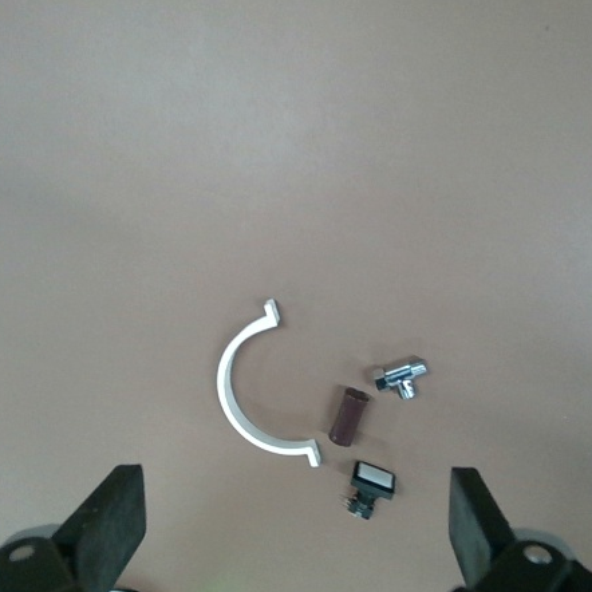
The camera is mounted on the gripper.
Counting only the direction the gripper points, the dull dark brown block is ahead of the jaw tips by 0.41 meters.
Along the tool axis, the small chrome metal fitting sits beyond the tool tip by 0.41 meters.
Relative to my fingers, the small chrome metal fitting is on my right.
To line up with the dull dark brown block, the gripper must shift right.
